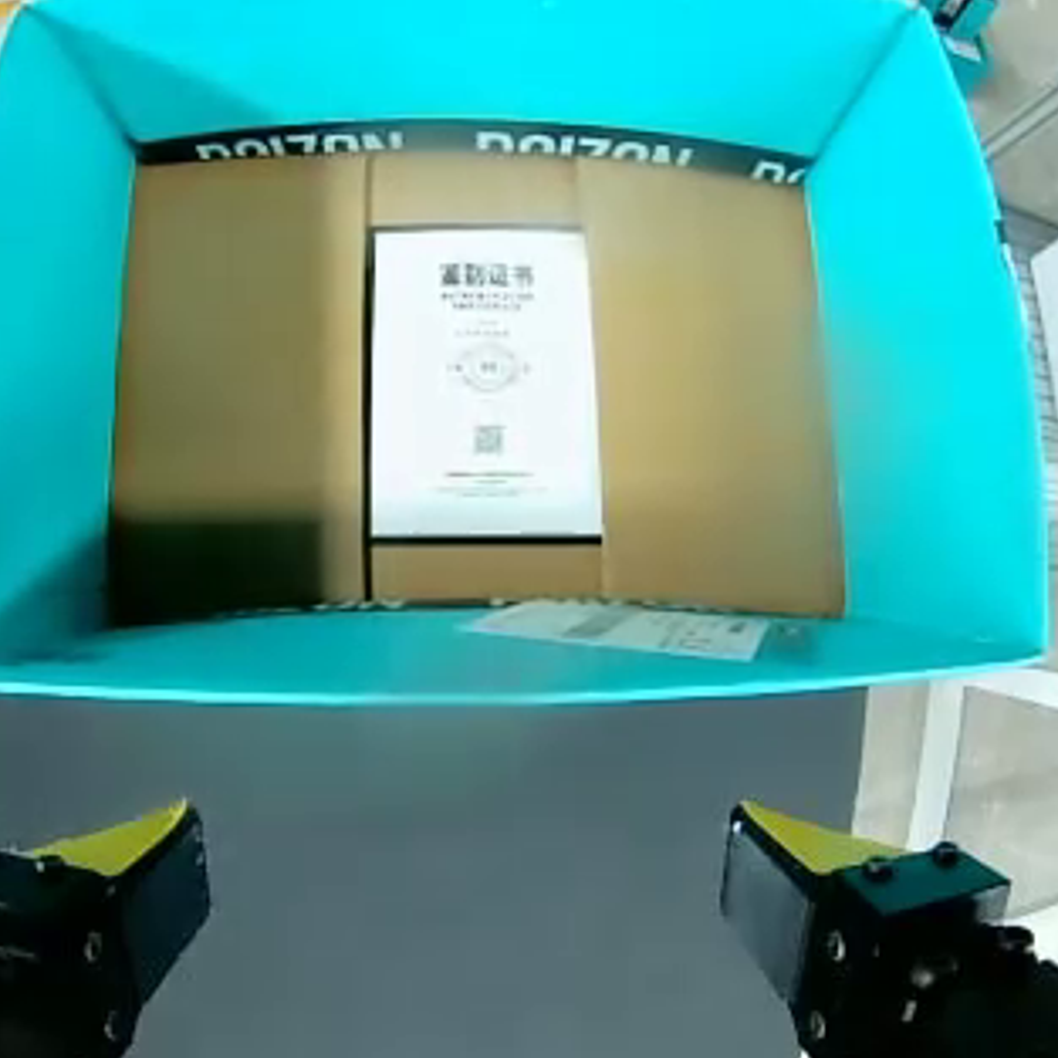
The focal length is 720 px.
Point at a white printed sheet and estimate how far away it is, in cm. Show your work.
Pixel: (485, 376)
Opposite edges: (370, 385), (593, 385)
Size in the image = 593 - 370 = 223 px
Real size ~ 11.2 cm
Distance from the camera = focal length * real size / size in the image = 720 * 11.2 / 223 = 36.2 cm
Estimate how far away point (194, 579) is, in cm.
34.5
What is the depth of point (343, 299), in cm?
34.6
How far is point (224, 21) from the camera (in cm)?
23.1
